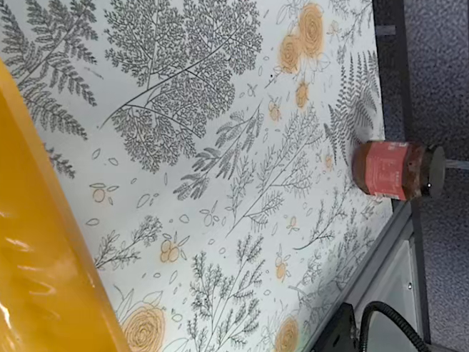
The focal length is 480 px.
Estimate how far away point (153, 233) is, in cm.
30.1
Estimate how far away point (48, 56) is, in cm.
23.7
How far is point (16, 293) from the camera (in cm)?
22.4
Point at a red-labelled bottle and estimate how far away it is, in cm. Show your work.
Pixel: (397, 168)
Edge pixels: (353, 168), (444, 173)
Span in the image = sqrt((444 - 353)^2 + (173 - 168)^2) = 91 px
Real span ≈ 9.1 cm
Depth = focal length * real span / span in the image = 480 * 9.1 / 91 = 48.0 cm
